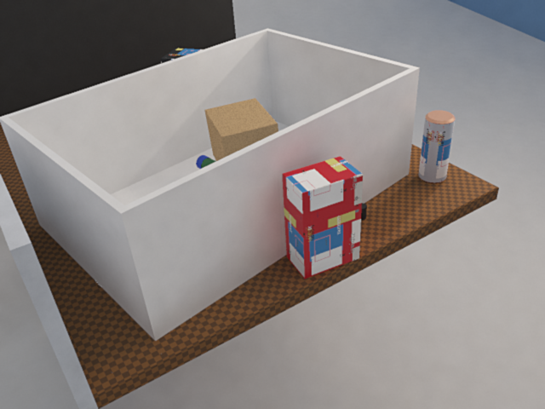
| 3D dist the spot at (212,32) to the spot at (278,343) | 101.3 centimeters |
| 3D dist the can at (436,146) to the spot at (386,321) | 94.8 centimeters |
| 3D dist the box at (323,216) to the spot at (414,139) | 218.1 centimeters |
| 3D dist the spot at (321,221) to the spot at (316,106) | 45.3 centimeters |
| nearer the camera, the spot at (212,32) or the box at (323,216) | the box at (323,216) |
| camera proximity the can at (436,146) vs the spot at (321,221) | the spot at (321,221) |
